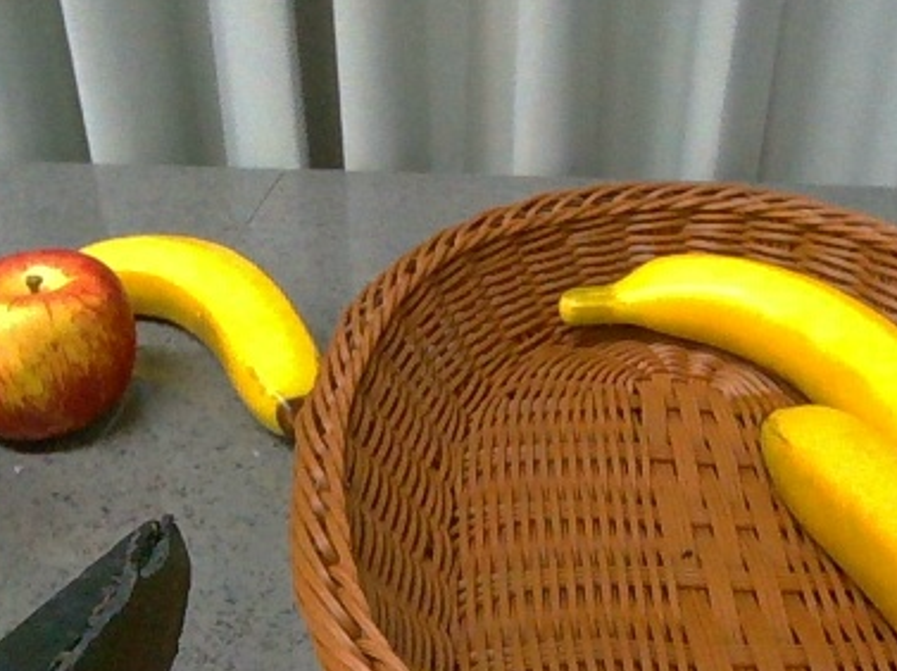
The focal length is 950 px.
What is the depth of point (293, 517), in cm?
24.7
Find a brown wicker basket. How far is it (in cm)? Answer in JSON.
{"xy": [588, 641], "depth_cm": 27.6}
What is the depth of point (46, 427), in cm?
35.7
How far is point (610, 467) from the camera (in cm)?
34.5
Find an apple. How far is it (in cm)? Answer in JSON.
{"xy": [39, 324], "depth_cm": 34.5}
